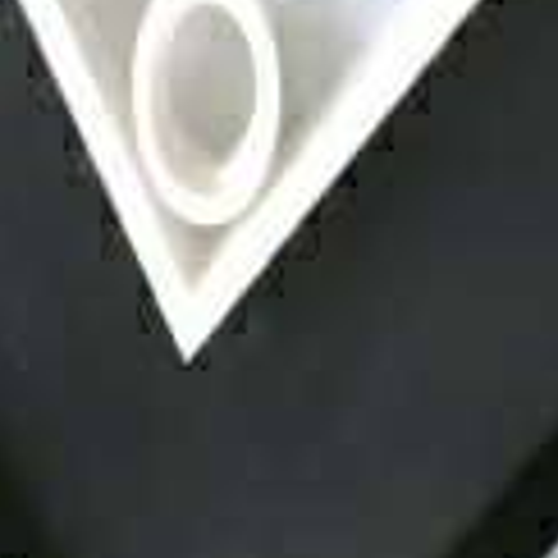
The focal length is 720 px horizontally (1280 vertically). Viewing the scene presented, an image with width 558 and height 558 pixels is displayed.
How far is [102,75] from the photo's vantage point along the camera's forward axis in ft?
0.599

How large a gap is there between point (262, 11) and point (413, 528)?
9.7cm

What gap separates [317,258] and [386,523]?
0.050 metres

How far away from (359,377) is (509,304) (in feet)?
0.146

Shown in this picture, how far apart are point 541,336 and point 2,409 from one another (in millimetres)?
154

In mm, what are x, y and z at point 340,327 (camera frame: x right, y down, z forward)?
(18, 8, 205)

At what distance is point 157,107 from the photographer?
0.600ft

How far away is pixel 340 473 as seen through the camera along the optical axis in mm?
211

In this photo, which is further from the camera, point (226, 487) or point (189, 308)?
point (226, 487)

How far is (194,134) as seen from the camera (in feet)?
0.646

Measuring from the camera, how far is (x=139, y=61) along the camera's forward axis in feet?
0.582

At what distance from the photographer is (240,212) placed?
0.625 feet

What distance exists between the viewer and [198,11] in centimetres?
19.3

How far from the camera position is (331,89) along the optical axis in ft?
0.650

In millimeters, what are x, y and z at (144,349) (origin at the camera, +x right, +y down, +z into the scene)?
(-38, 11, 204)
